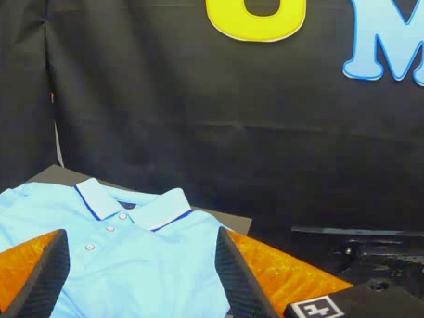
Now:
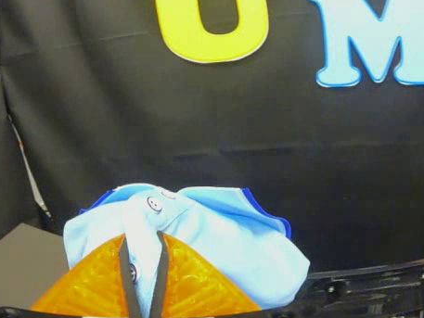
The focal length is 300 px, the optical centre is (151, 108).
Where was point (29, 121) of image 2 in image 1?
[64, 77]
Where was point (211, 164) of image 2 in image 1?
[234, 137]
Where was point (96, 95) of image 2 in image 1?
[135, 58]
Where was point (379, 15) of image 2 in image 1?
[406, 19]
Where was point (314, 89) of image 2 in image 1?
[340, 78]
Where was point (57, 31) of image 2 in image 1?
out of view
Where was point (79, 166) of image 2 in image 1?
[106, 123]
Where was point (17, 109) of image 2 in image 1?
[55, 62]
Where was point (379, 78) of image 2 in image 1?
[399, 76]
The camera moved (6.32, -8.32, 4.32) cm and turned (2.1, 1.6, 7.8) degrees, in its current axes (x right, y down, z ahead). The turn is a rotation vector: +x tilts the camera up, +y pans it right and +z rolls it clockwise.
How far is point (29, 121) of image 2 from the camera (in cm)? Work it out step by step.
In image 1: (64, 77)
Lens distortion: too large to triangulate
Estimated depth ≈ 84.5 cm
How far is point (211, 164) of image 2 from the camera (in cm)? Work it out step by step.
In image 1: (234, 137)
Lens distortion: too large to triangulate
Estimated depth ≈ 79.0 cm
